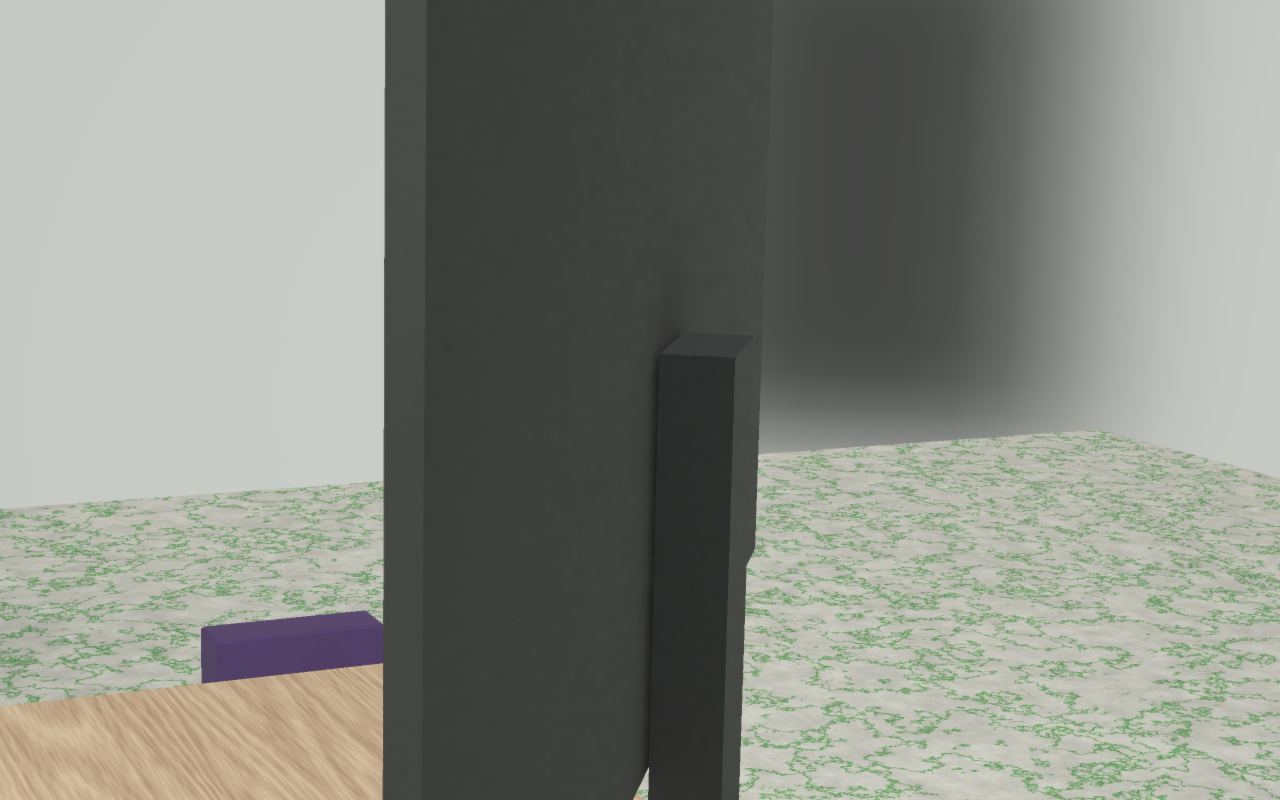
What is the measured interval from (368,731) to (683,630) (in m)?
0.505

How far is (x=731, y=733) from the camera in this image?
71.4 cm

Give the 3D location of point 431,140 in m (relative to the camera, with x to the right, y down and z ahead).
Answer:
(-0.039, -0.049, 0.389)

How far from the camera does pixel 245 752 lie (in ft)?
3.649

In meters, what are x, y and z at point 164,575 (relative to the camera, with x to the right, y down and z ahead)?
(-1.049, 0.387, 4.547)

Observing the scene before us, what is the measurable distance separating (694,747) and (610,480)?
132mm

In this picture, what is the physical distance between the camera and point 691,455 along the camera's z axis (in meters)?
0.677

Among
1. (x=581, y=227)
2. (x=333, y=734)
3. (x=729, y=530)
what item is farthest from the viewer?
(x=333, y=734)

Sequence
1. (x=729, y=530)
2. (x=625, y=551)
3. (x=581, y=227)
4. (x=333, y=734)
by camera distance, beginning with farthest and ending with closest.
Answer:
(x=333, y=734)
(x=729, y=530)
(x=625, y=551)
(x=581, y=227)

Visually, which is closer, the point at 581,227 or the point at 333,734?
the point at 581,227

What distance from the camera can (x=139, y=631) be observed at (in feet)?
13.483

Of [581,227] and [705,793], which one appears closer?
[581,227]

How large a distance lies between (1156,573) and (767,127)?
13.109 ft

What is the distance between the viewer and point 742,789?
3303 millimetres

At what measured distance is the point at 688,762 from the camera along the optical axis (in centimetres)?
69.4

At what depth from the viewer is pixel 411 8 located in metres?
0.382

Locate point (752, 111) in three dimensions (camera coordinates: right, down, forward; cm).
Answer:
(5.0, -12.8, 91.7)

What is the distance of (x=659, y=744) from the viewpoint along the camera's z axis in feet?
2.278

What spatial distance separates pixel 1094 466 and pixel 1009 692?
7.573 feet

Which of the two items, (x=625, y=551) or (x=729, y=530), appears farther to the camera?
(x=729, y=530)

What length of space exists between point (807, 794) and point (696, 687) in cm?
266.4

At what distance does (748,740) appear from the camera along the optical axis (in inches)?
139.39
